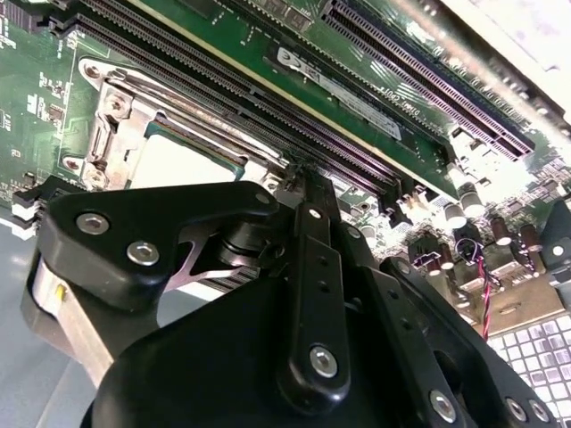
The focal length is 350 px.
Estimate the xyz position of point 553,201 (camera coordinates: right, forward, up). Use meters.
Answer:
(0.120, 0.155, 0.004)

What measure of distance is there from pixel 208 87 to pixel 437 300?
4.18 inches

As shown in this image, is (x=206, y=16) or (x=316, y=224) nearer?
(x=206, y=16)

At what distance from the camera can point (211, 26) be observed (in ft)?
0.30

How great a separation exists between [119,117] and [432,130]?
12.2cm

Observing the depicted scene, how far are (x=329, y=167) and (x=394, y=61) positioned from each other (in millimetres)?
52

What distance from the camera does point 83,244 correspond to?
70mm

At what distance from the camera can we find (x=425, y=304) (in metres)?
0.11

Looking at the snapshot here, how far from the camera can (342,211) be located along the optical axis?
16.8 centimetres

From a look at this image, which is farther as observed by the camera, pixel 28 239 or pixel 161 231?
pixel 28 239

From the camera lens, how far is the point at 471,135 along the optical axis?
5.28 inches

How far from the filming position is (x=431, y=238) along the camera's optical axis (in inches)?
6.92

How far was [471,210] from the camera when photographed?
15.2cm

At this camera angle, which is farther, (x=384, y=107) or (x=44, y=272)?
(x=384, y=107)

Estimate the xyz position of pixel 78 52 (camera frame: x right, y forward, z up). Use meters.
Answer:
(-0.074, 0.126, 0.058)

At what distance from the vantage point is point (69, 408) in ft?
0.56

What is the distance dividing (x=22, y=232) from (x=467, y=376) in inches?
8.28
